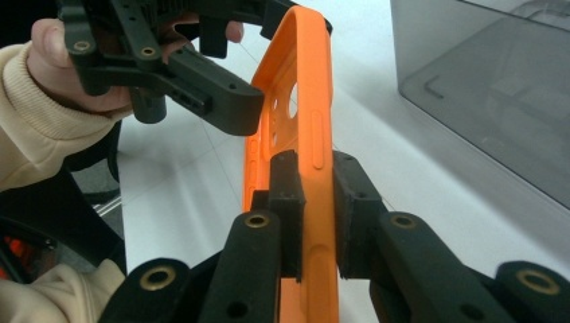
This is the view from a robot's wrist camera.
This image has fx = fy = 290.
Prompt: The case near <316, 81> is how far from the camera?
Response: Roughly 102mm from the viewpoint.

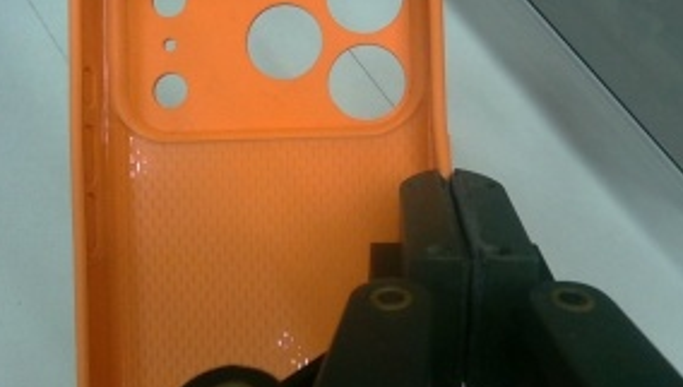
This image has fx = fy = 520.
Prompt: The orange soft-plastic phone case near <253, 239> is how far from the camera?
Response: Roughly 98mm from the viewpoint.

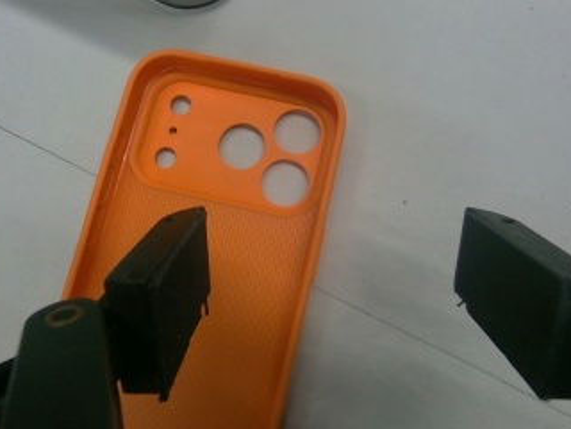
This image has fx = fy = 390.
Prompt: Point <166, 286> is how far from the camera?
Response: Roughly 71mm from the viewpoint.

